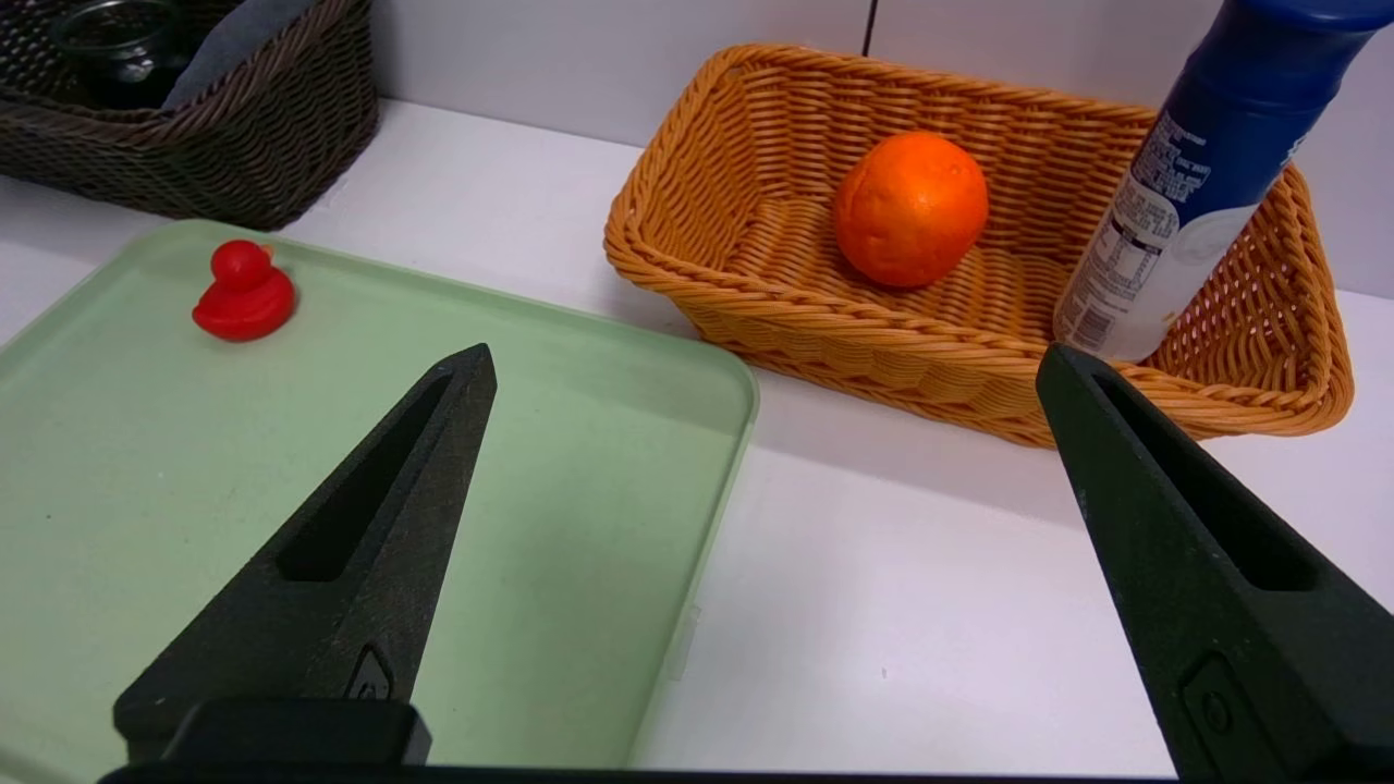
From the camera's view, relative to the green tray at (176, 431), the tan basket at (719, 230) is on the right.
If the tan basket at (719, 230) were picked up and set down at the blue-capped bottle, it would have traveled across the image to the right.
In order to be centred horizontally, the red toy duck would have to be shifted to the right.
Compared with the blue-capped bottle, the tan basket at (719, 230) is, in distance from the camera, farther.
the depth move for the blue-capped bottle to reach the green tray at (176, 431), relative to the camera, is farther
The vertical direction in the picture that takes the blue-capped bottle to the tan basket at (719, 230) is down.
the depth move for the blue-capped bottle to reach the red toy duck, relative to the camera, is farther
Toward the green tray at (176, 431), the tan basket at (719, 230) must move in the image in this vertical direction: down.
